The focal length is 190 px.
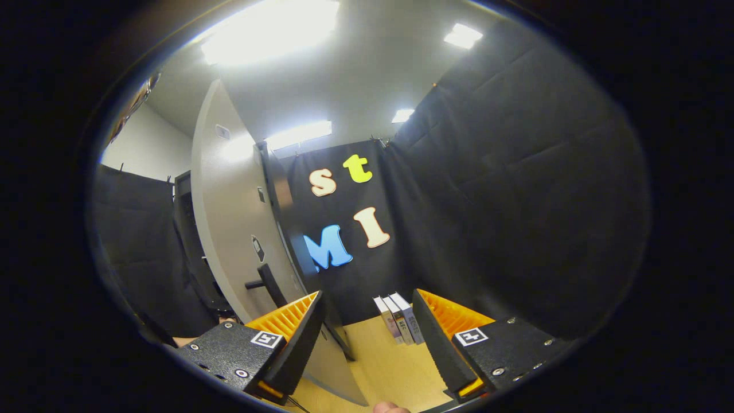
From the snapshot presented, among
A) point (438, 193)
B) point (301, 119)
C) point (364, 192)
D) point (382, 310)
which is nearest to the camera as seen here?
point (382, 310)

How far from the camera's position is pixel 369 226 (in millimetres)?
982

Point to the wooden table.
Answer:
(395,372)

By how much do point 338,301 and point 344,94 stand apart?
2382 millimetres

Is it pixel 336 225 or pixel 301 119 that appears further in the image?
pixel 301 119

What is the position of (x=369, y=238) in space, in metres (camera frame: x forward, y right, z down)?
(0.954, 0.008, 0.166)

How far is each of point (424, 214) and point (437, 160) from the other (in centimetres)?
31.3

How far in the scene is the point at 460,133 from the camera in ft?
1.83

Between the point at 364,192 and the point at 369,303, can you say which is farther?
the point at 364,192

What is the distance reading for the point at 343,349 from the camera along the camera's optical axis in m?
0.36

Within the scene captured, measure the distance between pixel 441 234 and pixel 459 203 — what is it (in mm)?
200

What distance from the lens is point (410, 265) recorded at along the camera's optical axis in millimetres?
910

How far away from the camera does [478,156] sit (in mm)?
518

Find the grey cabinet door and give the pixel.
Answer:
[229,229]

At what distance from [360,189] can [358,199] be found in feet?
0.26

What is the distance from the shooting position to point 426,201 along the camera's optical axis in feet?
2.88

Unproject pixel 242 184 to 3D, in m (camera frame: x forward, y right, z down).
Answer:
(0.215, -0.178, -0.042)

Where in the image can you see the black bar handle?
(269, 286)

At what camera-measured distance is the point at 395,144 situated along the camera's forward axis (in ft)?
3.44

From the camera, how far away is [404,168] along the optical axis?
3.314 feet
